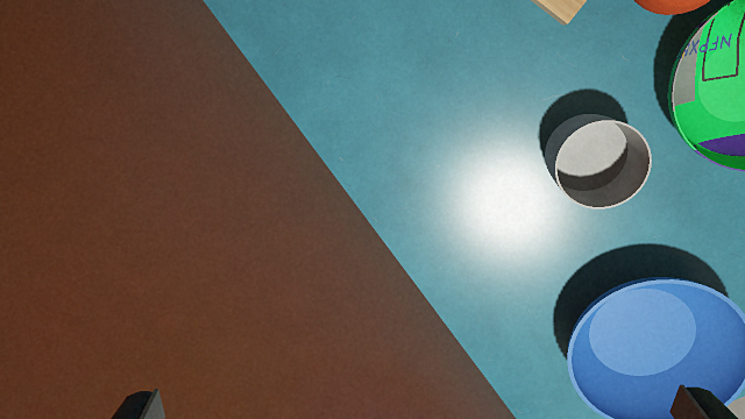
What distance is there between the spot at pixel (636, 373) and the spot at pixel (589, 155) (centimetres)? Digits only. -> 21.1
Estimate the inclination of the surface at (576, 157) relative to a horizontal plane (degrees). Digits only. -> 0
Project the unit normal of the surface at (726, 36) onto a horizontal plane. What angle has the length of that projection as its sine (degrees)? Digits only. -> 24
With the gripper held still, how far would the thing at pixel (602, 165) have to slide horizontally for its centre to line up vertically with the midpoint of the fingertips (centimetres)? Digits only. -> 11.9
